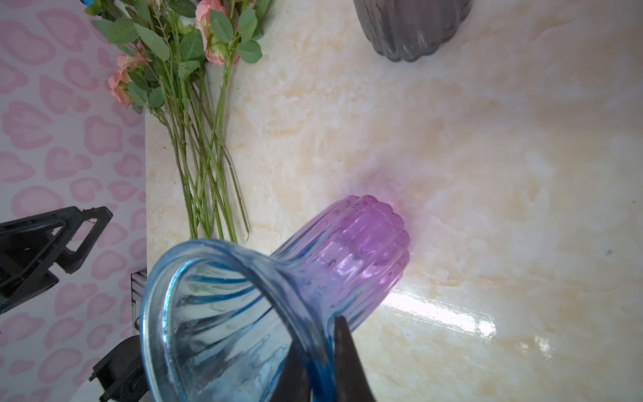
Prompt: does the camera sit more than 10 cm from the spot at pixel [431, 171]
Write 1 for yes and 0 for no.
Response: 1

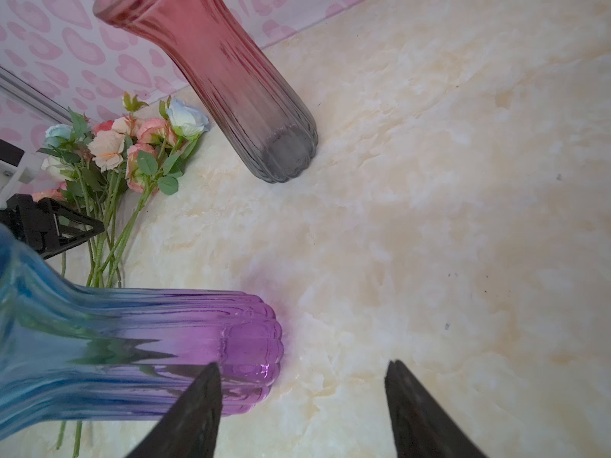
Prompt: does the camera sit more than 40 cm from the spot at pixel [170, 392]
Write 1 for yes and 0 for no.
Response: 0

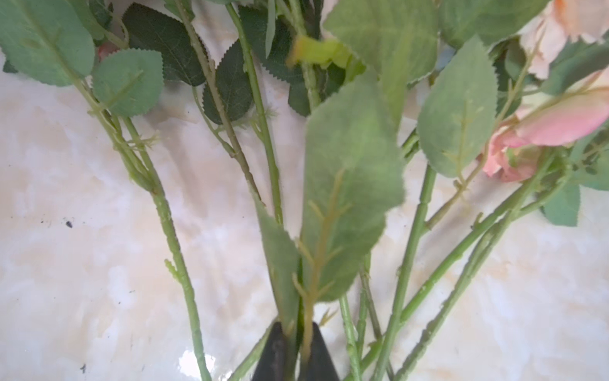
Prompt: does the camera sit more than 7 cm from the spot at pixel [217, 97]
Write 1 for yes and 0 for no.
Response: 1

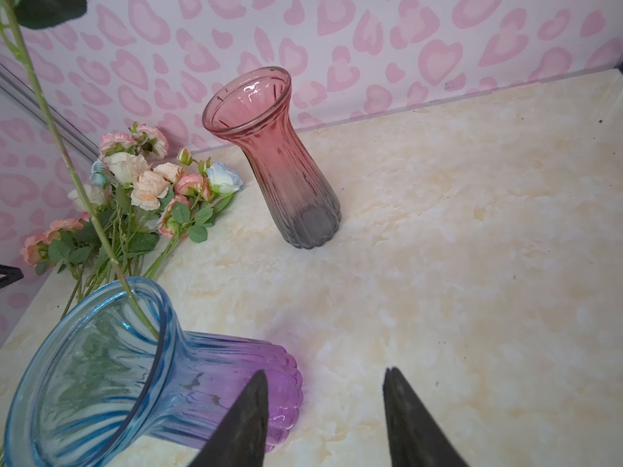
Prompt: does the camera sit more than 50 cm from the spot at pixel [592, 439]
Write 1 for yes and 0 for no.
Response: 0

